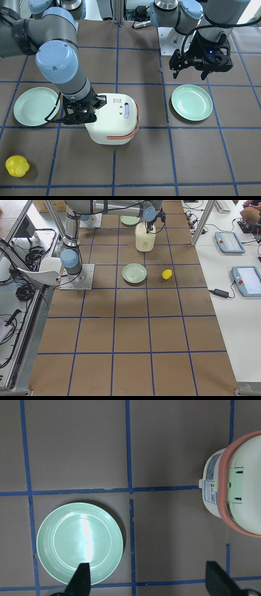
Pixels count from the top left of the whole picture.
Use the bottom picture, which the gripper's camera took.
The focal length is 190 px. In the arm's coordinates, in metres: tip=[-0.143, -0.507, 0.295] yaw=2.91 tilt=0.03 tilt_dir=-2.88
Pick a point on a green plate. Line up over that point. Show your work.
Green plate: pixel (80, 543)
Spot straight below the gripper: (133, 510)
Gap right in the picture: about -0.134 m
Gap up in the picture: about -0.079 m
Picture right, in the arm's axes = (cos(yaw), sin(yaw)) = (cos(2.91), sin(2.91)) = (-0.973, 0.230)
Picture up, in the arm's axes = (-sin(yaw), cos(yaw)) = (-0.230, -0.973)
Move = gap right * picture right + gap up * picture up = -0.134 * (-0.973, 0.230) + (-0.079) * (-0.230, -0.973) = (0.149, 0.046) m
Goal = tip + move = (-0.143, -0.507) + (0.149, 0.046) = (0.006, -0.461) m
Length of the move = sqrt(0.149^2 + 0.046^2) = 0.156 m
Lined up before moving (within 0.02 m)? 0.156 >= 0.02, so no
